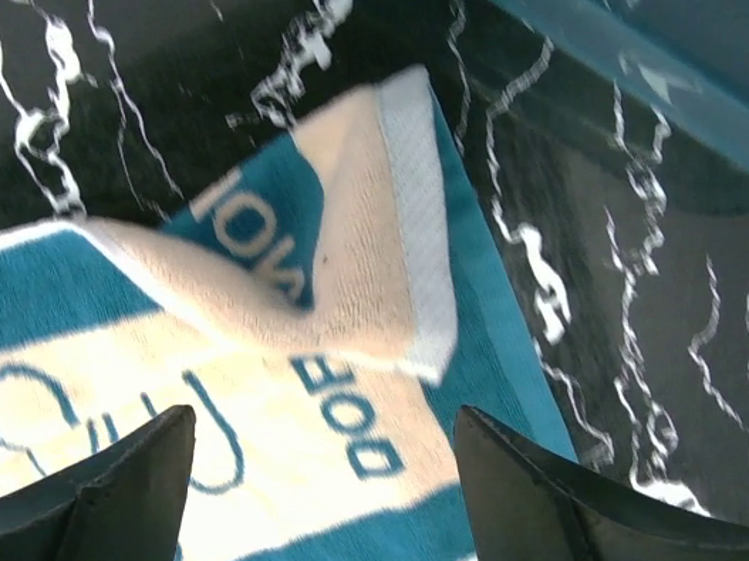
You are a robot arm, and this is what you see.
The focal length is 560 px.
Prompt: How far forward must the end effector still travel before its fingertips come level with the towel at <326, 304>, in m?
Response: 0.067 m

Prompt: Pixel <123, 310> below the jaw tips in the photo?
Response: no

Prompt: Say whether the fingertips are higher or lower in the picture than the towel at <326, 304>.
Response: lower

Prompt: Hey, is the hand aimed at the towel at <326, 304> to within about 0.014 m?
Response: no

